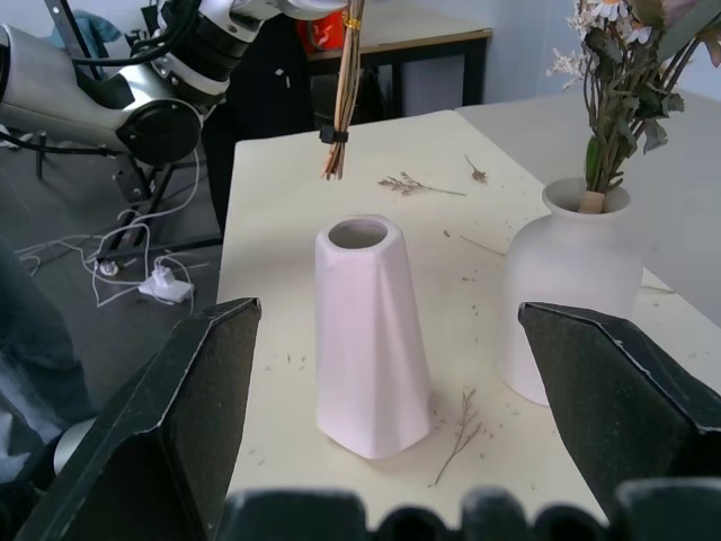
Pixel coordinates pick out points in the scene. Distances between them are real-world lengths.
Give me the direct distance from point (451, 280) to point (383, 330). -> 8.0 inches
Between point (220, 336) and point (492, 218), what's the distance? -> 18.3 inches
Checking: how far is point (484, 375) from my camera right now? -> 12.6 inches
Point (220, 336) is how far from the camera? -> 3.0 inches
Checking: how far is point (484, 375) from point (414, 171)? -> 14.3 inches
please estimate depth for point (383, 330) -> 8.9 inches
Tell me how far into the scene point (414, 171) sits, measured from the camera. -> 24.2 inches
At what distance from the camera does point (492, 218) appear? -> 19.7 inches
